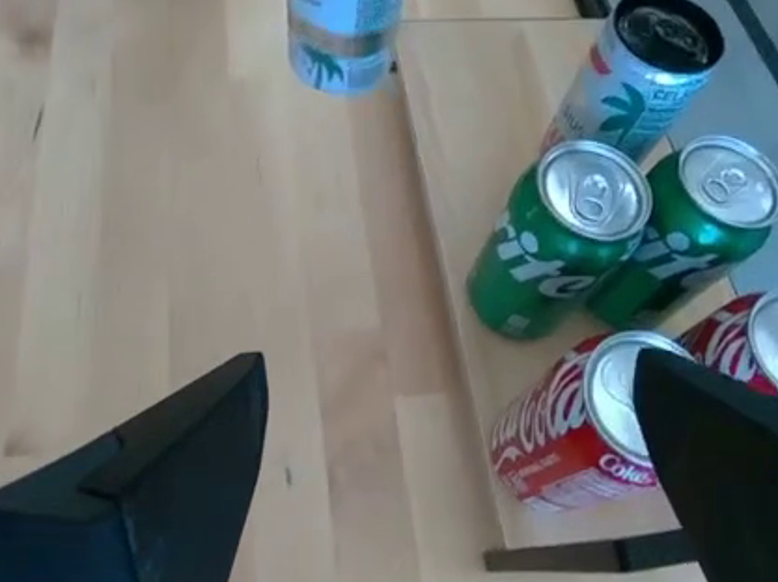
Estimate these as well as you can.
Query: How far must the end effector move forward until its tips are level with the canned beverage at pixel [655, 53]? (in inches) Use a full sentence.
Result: To be level with the canned beverage at pixel [655, 53], the gripper must still advance 8.1 inches.
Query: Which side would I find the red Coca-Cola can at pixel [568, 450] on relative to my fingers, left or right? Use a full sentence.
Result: Relative to my fingers, the red Coca-Cola can at pixel [568, 450] is on my right.
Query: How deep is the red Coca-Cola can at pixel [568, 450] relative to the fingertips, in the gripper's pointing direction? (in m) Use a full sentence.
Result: Ignoring sideways offset, the red Coca-Cola can at pixel [568, 450] is ahead of the fingertips along the approach axis by 0.111 metres.
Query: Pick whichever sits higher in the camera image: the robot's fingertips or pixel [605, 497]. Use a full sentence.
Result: The robot's fingertips are higher in the camera image.
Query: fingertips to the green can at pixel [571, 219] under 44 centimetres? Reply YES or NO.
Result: YES
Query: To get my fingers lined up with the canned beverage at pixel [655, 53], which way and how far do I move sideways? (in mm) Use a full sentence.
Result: The side offset from the fingertips to the canned beverage at pixel [655, 53] works out to 115 millimetres to the right.
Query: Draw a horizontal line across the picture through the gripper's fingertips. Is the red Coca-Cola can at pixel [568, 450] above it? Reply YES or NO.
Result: NO.
